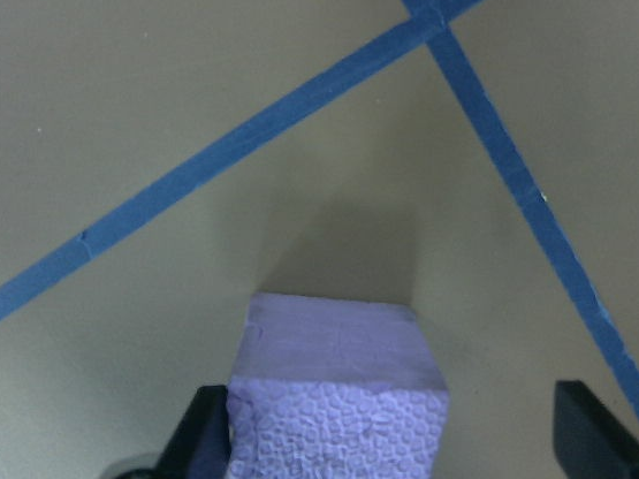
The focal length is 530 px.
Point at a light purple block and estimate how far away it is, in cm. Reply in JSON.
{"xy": [337, 389], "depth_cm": 13.9}
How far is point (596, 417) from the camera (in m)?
0.12
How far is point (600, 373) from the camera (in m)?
0.21
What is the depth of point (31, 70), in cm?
17.6
